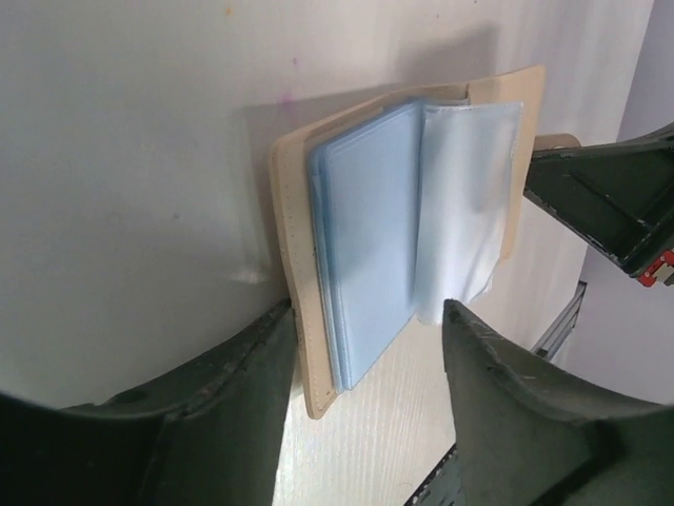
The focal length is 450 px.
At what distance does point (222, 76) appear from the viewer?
11.2 centimetres

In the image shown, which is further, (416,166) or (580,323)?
(580,323)

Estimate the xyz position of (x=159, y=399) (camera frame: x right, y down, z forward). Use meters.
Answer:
(-0.028, 0.023, 0.074)

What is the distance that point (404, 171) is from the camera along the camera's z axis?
6.39 inches

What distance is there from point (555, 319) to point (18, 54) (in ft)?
1.99

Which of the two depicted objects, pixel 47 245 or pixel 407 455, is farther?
pixel 407 455

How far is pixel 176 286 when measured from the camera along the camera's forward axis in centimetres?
11.9

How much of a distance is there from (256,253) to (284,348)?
0.03 m

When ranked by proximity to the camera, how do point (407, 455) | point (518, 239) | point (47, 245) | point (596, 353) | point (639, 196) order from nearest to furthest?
1. point (47, 245)
2. point (639, 196)
3. point (407, 455)
4. point (518, 239)
5. point (596, 353)

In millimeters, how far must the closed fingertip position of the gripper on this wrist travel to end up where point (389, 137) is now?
57

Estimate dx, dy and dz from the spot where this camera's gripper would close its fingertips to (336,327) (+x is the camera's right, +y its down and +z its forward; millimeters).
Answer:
(-10, 7, 8)

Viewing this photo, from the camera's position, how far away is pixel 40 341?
0.10 m

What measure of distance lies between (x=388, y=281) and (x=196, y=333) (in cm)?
7.7

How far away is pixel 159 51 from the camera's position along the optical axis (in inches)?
3.91

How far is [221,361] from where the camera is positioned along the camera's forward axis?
0.314ft

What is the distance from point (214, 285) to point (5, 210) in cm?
5.2

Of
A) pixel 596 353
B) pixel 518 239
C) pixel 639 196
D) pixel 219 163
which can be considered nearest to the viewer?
pixel 219 163

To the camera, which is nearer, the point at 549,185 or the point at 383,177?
the point at 383,177

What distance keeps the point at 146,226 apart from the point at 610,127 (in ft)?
1.79

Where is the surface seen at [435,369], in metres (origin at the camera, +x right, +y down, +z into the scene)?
(0.062, 0.073, 0.278)

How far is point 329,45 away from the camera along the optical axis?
0.444ft

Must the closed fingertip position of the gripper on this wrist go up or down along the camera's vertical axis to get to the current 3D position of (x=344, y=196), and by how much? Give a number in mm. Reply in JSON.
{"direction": "up", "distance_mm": 36}

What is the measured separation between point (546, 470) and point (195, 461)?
0.164 feet

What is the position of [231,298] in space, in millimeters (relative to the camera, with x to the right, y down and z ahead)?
(-30, 13, 134)

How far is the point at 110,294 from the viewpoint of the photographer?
0.347 ft

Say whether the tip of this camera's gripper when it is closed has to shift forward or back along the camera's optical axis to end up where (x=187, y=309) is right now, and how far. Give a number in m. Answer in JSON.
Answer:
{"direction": "back", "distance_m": 0.026}

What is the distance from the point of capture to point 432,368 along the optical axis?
0.27 metres
